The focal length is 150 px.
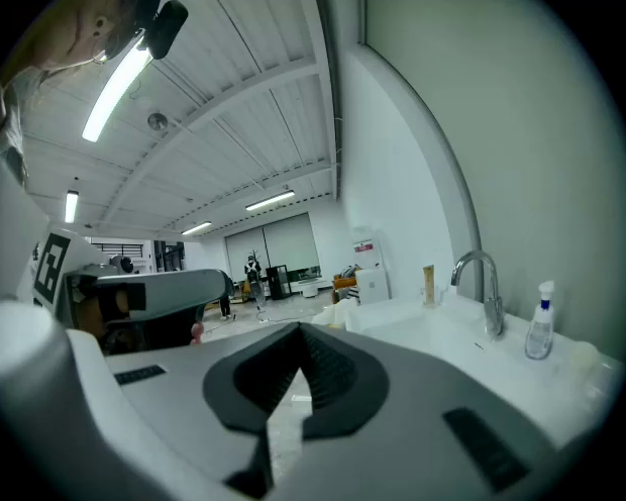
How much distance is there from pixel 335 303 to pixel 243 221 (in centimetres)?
402.7

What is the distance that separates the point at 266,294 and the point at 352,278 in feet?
11.02

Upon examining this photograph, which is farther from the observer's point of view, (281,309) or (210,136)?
(281,309)

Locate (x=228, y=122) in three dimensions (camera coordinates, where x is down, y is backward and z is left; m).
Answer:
(-1.496, -1.312, 0.966)

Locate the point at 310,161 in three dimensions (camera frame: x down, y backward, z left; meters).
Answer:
(-1.648, -2.571, 0.035)

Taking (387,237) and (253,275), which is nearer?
(387,237)

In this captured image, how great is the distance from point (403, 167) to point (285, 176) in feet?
8.17

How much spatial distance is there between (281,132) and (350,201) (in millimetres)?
1670

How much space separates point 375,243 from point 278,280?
360.2cm

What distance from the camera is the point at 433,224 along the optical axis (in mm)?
589

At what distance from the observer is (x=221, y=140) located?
1.53 meters

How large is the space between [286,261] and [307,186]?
2268 millimetres

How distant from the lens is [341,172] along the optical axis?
286.4 cm

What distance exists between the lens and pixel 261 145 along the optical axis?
1.88 meters

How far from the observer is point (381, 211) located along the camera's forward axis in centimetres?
128.6

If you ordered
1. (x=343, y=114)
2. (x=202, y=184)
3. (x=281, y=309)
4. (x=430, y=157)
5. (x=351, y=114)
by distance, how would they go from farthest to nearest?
(x=281, y=309), (x=202, y=184), (x=343, y=114), (x=351, y=114), (x=430, y=157)

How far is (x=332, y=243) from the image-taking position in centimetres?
445.5

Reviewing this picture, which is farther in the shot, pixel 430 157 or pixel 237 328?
pixel 237 328

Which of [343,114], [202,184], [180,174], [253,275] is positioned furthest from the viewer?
[253,275]

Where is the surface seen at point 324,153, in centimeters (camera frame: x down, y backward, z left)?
(-171.2, -240.9, -21.7)

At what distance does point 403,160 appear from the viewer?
677 millimetres

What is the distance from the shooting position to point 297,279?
4.59 metres

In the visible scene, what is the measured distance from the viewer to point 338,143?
82.72 inches
